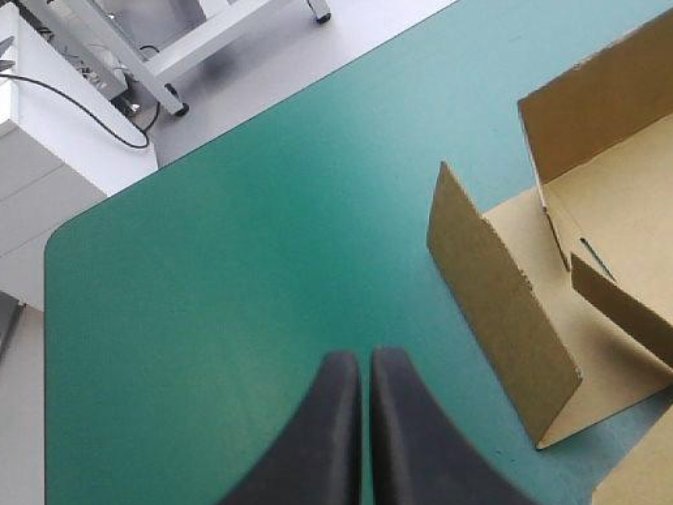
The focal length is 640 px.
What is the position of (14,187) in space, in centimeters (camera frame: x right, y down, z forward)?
(-80.7, -16.6, 165.9)

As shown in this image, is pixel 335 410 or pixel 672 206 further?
pixel 672 206

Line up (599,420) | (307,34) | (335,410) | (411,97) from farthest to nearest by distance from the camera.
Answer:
(307,34)
(411,97)
(599,420)
(335,410)

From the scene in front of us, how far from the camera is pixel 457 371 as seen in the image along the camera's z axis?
44.1 centimetres

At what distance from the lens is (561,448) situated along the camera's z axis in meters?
0.393

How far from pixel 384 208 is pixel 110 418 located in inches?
11.24

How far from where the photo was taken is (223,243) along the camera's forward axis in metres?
0.598

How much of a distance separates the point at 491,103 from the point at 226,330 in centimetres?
29.6

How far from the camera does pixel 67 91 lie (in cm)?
191.6

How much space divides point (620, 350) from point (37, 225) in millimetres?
1677

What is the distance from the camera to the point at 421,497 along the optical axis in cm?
7.2

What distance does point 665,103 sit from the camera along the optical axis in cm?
45.6

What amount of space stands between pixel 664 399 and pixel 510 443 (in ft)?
0.308

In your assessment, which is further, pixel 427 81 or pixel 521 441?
pixel 427 81

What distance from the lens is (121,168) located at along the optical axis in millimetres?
1924

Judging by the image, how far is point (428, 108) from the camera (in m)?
0.573

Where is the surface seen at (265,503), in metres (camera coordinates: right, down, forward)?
(-0.008, 0.027, 0.072)

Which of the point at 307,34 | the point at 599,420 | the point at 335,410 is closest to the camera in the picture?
the point at 335,410

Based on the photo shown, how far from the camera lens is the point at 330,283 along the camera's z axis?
0.523 metres

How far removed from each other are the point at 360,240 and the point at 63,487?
307mm

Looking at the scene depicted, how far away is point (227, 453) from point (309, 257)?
0.165 meters

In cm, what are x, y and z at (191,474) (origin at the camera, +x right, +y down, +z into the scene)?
(-10.7, 16.4, 49.2)

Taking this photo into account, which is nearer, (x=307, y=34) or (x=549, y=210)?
(x=549, y=210)
